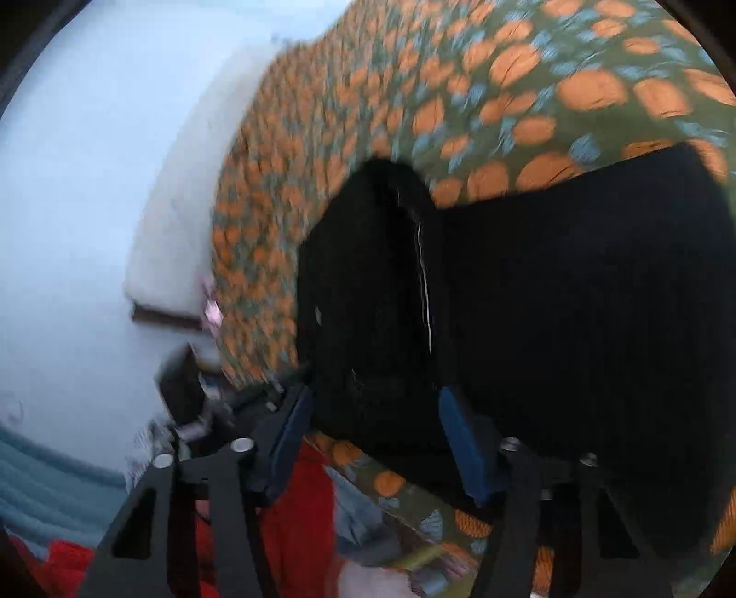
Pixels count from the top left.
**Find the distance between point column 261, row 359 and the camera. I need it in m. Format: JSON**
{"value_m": 0.570}

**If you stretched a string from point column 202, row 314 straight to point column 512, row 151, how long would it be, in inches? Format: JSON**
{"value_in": 47.6}

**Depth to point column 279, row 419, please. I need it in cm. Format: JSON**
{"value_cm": 8.8}

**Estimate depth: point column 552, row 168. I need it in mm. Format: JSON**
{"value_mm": 125}

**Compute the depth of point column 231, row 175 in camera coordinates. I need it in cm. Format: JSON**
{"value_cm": 82.0}

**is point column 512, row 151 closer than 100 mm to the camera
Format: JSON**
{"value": false}

